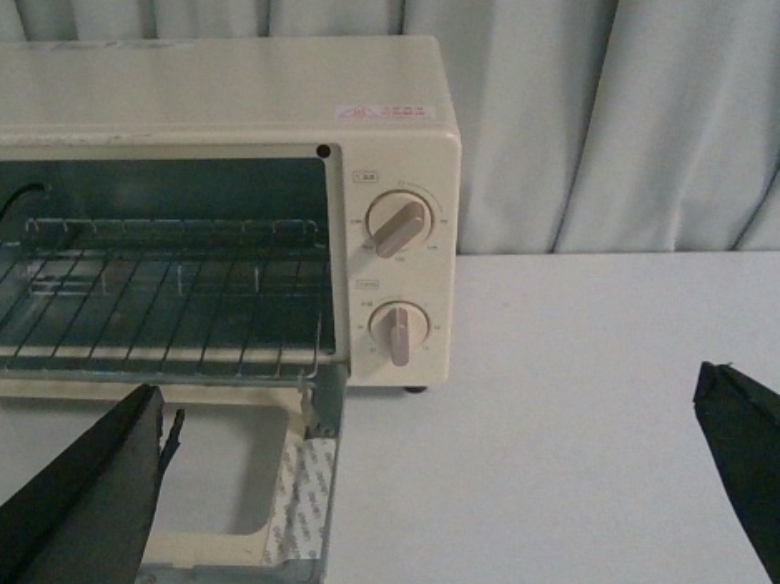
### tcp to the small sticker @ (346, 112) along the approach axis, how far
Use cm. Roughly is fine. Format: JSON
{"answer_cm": 26}

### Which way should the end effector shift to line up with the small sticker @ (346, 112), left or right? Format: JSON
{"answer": "left"}

